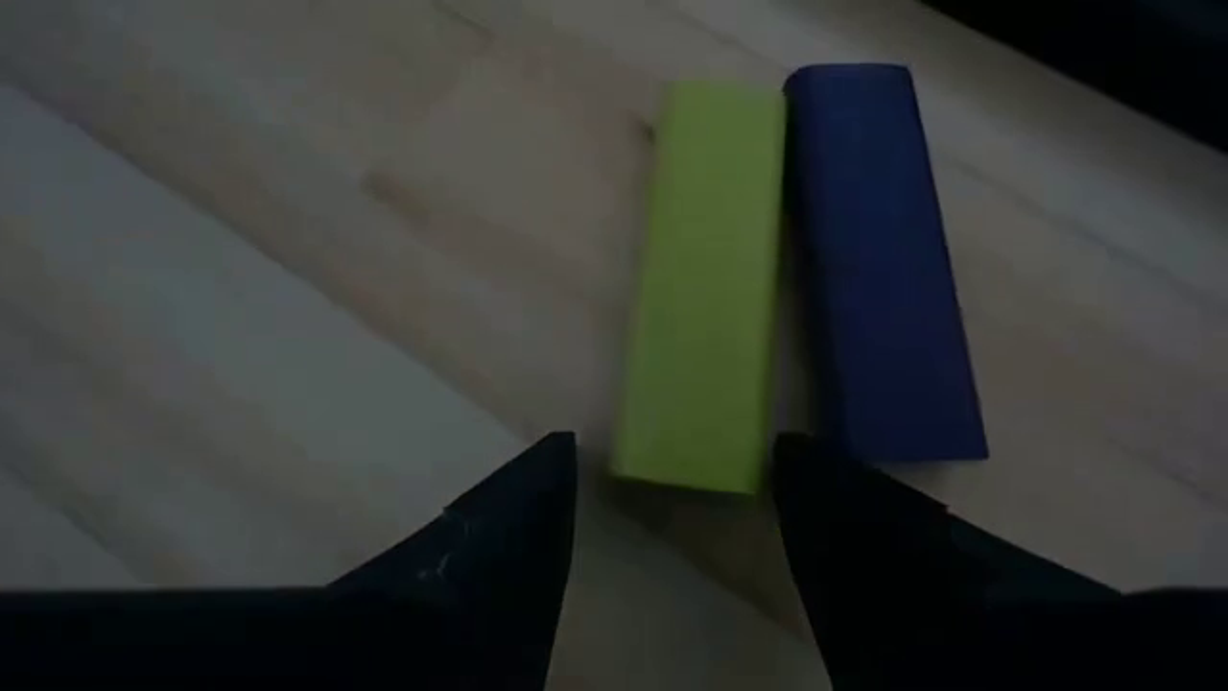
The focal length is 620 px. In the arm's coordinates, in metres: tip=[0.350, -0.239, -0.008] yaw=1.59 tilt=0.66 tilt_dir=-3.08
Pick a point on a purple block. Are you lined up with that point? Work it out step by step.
Purple block: at (881, 260)
Where the gripper would land, going straight down: (677, 456)
Error right in the image: about 0.036 m
Error up in the image: about 0.031 m
Image right, in the arm's axes = (cos(yaw), sin(yaw)) = (cos(1.59), sin(1.59)) = (-0.019, 1.000)
Image up, in the arm's axes = (-sin(yaw), cos(yaw)) = (-1.000, -0.019)
Move = error right * image right + error up * image up = 0.036 * (-0.019, 1.000) + 0.031 * (-1.000, -0.019) = (-0.032, 0.035) m
Target = tip + move = (0.350, -0.239) + (-0.032, 0.035) = (0.318, -0.204) m
Distance to move = sqrt((-0.032)^2 + 0.035^2) = 0.047 m
Lined up (within 0.02 m)? 0.047 >= 0.02, so no
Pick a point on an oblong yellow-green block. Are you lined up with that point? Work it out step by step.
Oblong yellow-green block: at (705, 288)
Where the gripper would land, going straight down: (677, 456)
Error right in the image: about 0.005 m
Error up in the image: about 0.026 m
Image right, in the arm's axes = (cos(yaw), sin(yaw)) = (cos(1.59), sin(1.59)) = (-0.019, 1.000)
Image up, in the arm's axes = (-sin(yaw), cos(yaw)) = (-1.000, -0.019)
Move = error right * image right + error up * image up = 0.005 * (-0.019, 1.000) + 0.026 * (-1.000, -0.019) = (-0.026, 0.005) m
Target = tip + move = (0.350, -0.239) + (-0.026, 0.005) = (0.324, -0.234) m
Distance to move = sqrt((-0.026)^2 + 0.005^2) = 0.026 m
Lined up (within 0.02 m)? 0.026 >= 0.02, so no
